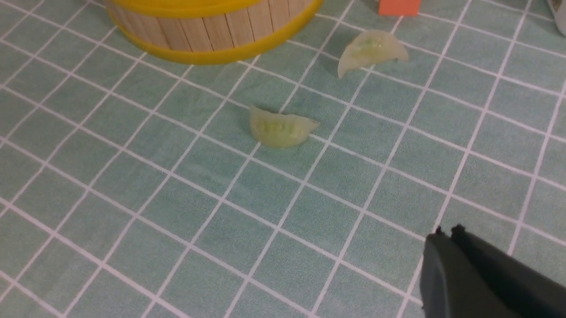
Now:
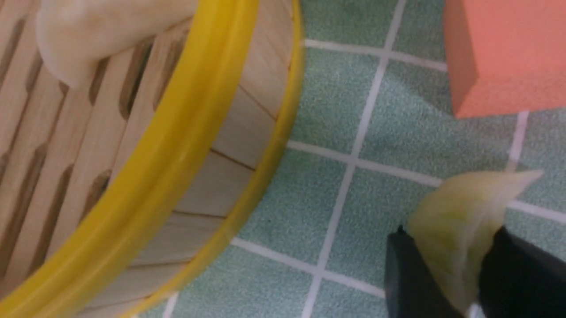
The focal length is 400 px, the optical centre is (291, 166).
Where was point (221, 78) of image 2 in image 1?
out of view
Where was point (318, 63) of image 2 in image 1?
out of view
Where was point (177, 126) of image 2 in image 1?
out of view
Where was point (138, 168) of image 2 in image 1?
out of view
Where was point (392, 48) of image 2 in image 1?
out of view
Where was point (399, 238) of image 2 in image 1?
on the gripper
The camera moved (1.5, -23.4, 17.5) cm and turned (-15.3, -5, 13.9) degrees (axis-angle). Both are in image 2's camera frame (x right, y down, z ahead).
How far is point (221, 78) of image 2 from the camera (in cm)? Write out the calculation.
Match in image 1: out of view, so can't triangulate
Estimated depth ≈ 9.6 cm
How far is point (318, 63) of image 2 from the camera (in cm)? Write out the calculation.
Match in image 1: out of view, so can't triangulate
Estimated depth ≈ 15.7 cm
